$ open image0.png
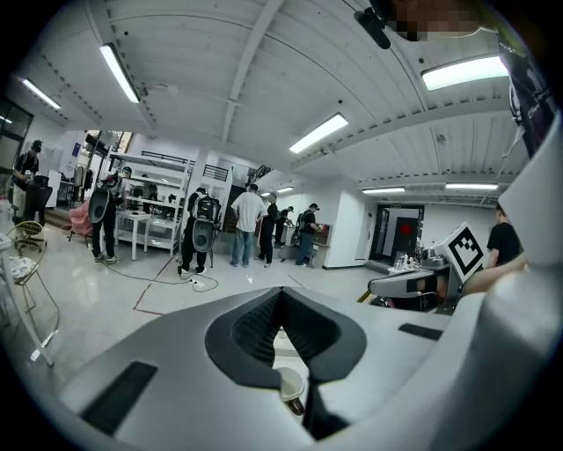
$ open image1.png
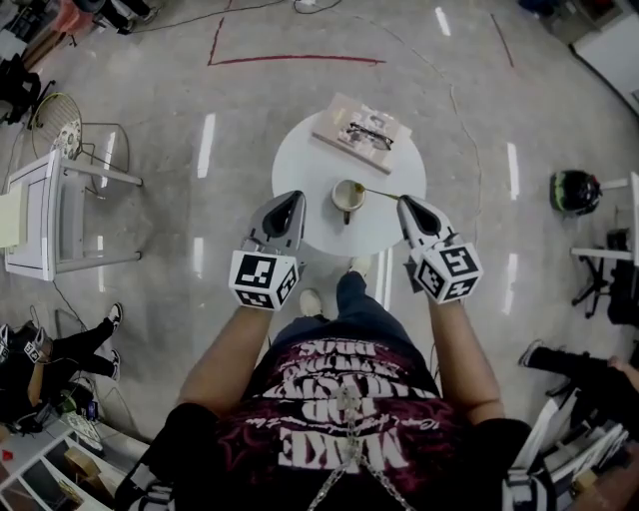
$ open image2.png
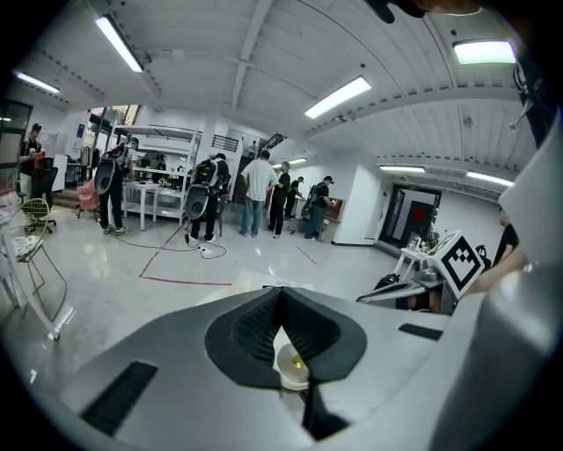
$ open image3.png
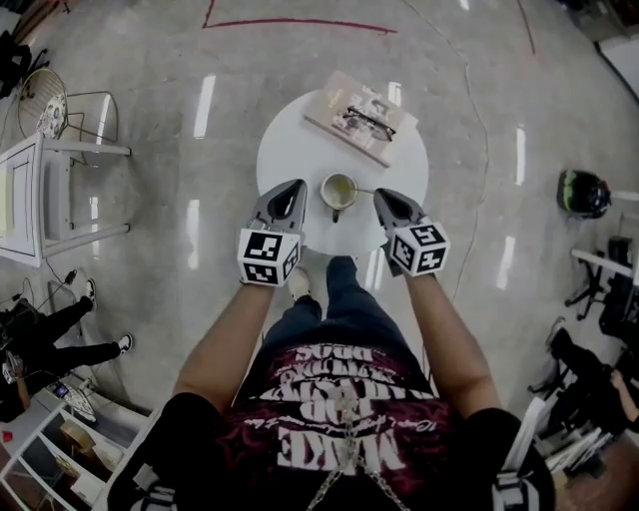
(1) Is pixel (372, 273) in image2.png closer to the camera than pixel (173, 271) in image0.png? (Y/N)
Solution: N
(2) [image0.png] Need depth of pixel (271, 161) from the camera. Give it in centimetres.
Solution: 353
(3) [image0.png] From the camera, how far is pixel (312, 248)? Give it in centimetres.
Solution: 372
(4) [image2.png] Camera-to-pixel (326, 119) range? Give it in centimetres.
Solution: 236
